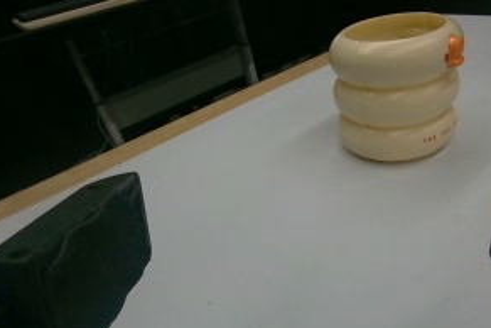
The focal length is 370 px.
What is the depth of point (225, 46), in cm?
187.1
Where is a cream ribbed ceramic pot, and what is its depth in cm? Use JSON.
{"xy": [395, 53], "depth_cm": 25.9}
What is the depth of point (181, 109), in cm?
182.9
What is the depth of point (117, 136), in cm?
158.7
